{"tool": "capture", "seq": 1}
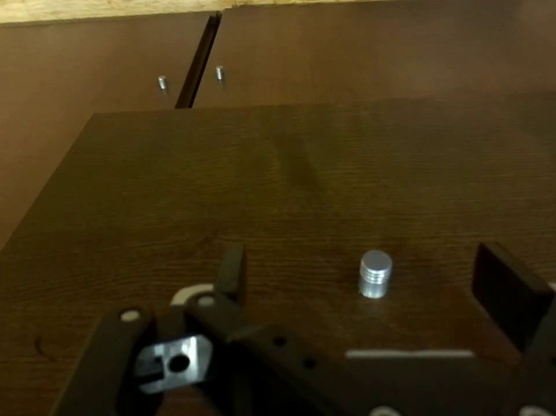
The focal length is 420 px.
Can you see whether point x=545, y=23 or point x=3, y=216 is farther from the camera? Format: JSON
{"value": "point x=545, y=23"}
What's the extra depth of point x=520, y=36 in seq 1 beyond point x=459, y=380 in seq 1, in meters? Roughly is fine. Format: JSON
{"value_m": 0.67}
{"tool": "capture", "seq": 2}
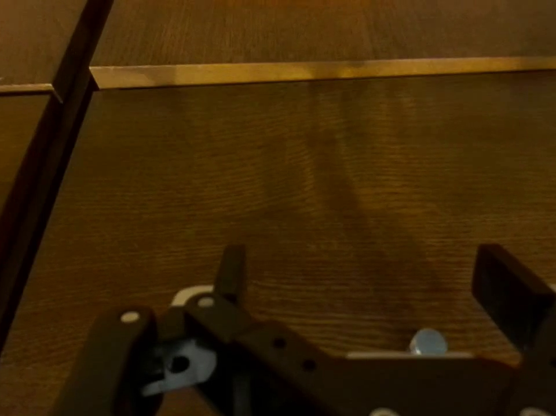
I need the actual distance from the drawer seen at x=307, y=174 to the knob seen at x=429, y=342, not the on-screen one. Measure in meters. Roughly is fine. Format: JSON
{"value_m": 0.10}
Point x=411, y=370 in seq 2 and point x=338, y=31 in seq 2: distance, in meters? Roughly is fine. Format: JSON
{"value_m": 0.24}
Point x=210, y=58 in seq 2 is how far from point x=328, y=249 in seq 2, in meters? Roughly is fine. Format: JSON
{"value_m": 0.15}
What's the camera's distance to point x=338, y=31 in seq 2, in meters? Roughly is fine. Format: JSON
{"value_m": 0.27}
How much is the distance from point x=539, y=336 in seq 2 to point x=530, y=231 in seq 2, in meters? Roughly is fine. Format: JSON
{"value_m": 0.12}
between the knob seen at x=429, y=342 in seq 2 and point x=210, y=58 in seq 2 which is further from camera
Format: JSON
{"value": "point x=210, y=58 in seq 2"}
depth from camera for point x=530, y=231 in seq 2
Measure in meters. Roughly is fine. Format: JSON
{"value_m": 0.20}
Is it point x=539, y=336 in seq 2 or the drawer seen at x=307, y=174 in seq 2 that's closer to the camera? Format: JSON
{"value": "point x=539, y=336 in seq 2"}
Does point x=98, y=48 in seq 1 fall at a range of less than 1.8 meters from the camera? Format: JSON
{"value": true}
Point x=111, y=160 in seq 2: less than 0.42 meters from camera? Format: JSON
{"value": true}
